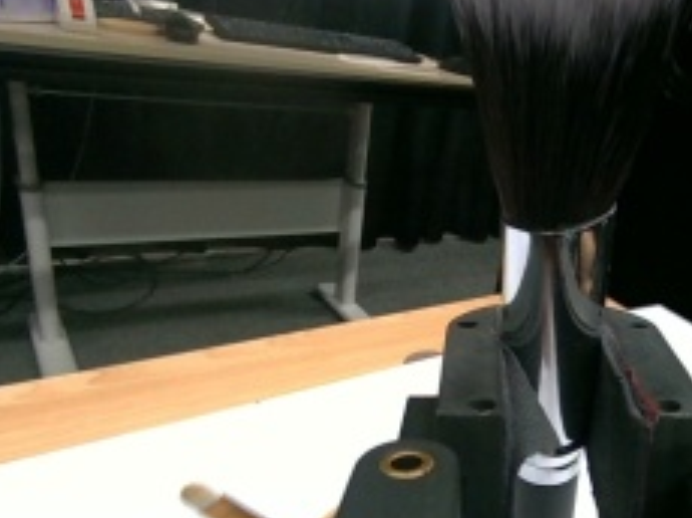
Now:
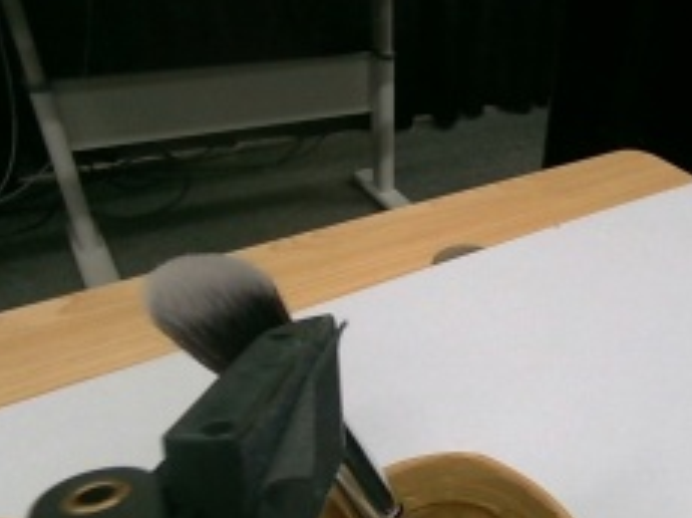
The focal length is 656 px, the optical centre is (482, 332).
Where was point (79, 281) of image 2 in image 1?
[35, 370]
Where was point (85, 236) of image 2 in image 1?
[48, 327]
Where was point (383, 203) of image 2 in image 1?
[343, 315]
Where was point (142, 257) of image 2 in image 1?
[103, 351]
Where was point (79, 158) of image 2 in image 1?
[56, 253]
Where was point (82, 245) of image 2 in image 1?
[44, 335]
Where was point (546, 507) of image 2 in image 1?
hidden
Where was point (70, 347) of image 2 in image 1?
[98, 411]
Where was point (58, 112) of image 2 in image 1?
[44, 211]
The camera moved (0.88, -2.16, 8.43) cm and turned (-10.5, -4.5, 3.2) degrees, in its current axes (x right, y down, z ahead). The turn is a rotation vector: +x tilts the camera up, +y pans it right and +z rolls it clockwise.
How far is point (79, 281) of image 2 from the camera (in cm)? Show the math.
Match in image 1: (35, 370)
Lens distortion: small
Without the rotation = (35, 370) rotated by (10.5, 4.5, -3.2) degrees = (105, 273)
Disparity in x = 105 − 79 = 26 px
Pixels from centre = 105 − 482 = -377 px
Depth = (focal length × move right − pixels from centre × move ahead) / disparity = (656 × 0.88 − (-377) × 8.43) / 26 = (577.28 − (-3178.11)) / 26 = 3755.39 / 26 = 144.4 cm
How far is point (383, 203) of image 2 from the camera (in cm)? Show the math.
Match in image 1: (343, 315)
Lens distortion: small
Without the rotation = (343, 315) rotated by (10.5, 4.5, -3.2) degrees = (390, 200)
Disparity in x = 390 − 383 = 7 px, too small to triangulate
Depth ≈ 183.0 cm
